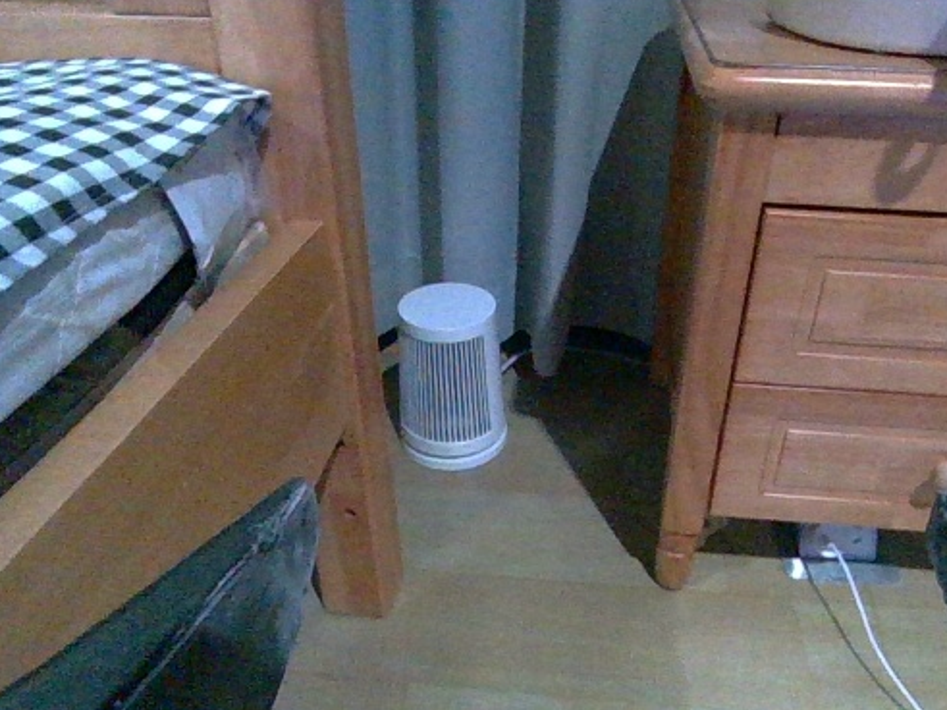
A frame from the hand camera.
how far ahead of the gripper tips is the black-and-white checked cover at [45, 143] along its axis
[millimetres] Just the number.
227
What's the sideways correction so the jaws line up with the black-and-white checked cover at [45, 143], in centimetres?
left 21.0
